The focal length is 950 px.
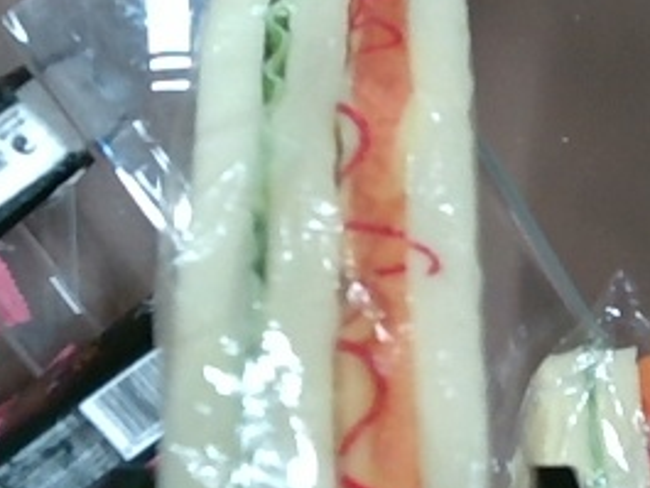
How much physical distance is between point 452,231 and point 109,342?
14.0 centimetres

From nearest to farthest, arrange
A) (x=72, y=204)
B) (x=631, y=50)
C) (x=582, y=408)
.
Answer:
1. (x=582, y=408)
2. (x=631, y=50)
3. (x=72, y=204)

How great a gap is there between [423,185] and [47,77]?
0.111 meters

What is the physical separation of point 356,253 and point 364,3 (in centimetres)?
5.4

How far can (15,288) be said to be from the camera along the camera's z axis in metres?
0.347

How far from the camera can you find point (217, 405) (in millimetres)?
147

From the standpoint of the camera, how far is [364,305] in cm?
15.6

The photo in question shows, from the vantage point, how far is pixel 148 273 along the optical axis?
15.48 inches

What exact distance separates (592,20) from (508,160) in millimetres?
64

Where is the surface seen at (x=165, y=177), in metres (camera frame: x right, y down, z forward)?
(-0.028, -0.012, 0.173)

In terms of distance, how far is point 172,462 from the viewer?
14.4 centimetres

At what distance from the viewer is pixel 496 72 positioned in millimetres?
364

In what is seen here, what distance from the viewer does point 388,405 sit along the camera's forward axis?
14.8cm

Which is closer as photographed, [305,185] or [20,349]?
[305,185]

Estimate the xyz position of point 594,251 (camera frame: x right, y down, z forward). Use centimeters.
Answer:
(11.3, 0.3, 38.9)

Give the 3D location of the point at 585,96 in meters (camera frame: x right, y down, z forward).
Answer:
(0.104, -0.059, 0.367)

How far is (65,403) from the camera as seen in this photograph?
0.258 metres

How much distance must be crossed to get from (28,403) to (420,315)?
0.169m

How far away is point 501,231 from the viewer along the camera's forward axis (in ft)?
1.260

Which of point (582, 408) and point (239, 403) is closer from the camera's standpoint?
point (239, 403)

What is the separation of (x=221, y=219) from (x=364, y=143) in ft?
0.096

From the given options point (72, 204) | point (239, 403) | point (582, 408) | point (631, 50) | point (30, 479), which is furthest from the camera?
point (72, 204)

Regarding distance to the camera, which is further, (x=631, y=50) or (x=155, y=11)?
(x=631, y=50)
